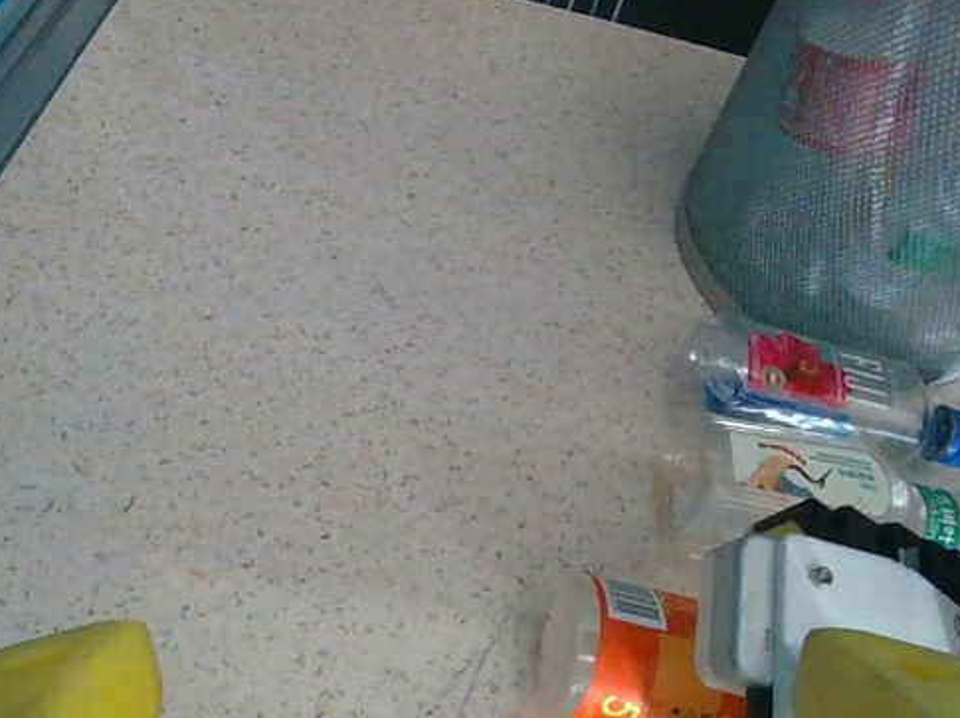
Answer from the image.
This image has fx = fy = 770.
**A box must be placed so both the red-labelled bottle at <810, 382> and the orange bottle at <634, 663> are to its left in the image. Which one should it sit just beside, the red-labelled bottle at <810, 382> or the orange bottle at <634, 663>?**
The red-labelled bottle

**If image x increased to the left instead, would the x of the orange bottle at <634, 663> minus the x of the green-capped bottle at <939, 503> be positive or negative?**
Positive

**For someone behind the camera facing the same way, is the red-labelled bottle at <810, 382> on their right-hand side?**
Yes

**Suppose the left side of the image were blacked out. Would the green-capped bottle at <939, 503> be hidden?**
No

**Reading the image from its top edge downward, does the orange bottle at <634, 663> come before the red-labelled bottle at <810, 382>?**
No

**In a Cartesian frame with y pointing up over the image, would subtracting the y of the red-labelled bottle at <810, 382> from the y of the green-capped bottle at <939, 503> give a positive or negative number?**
Negative

